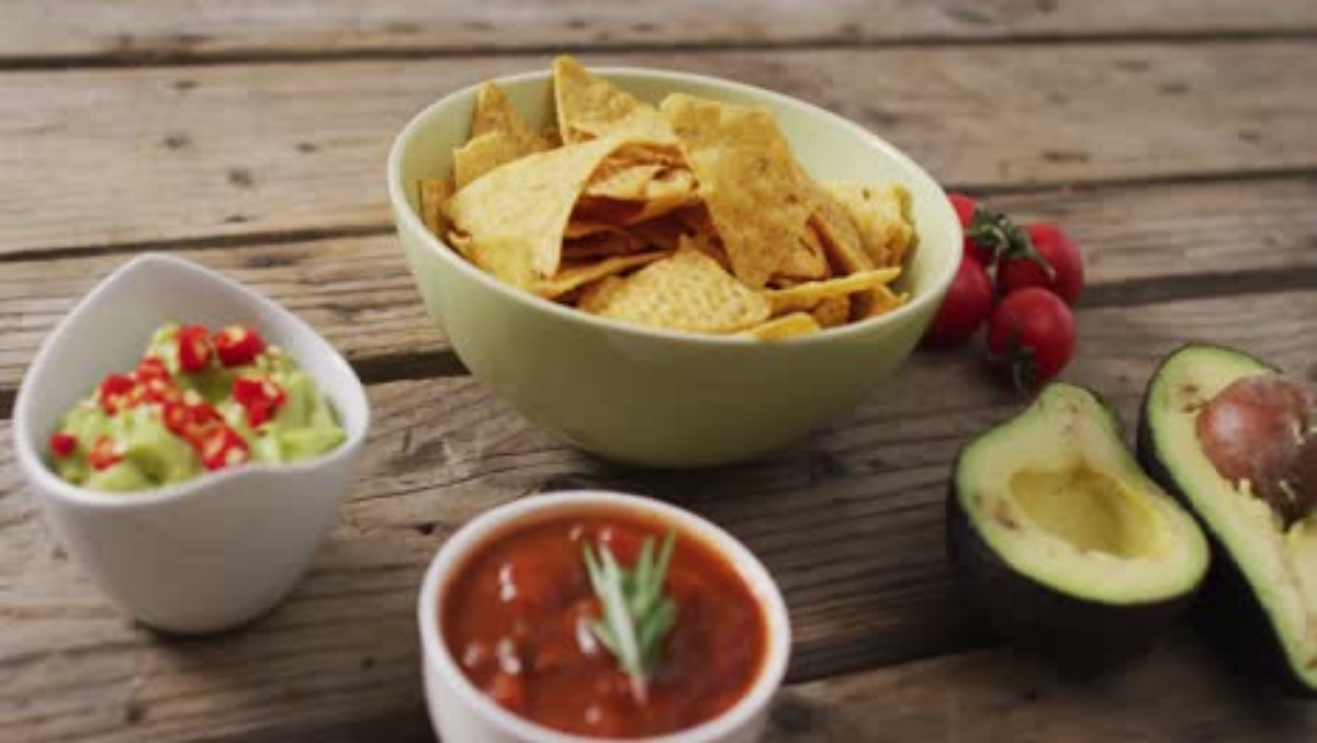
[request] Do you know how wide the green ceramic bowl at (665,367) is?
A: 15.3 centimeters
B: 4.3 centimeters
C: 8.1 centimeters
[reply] A: 15.3 centimeters
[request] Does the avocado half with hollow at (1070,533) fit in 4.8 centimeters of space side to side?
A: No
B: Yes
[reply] A: No
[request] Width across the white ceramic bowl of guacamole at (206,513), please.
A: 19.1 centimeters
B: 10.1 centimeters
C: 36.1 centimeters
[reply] B: 10.1 centimeters
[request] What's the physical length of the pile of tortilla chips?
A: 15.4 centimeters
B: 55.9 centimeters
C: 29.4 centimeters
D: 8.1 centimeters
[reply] A: 15.4 centimeters
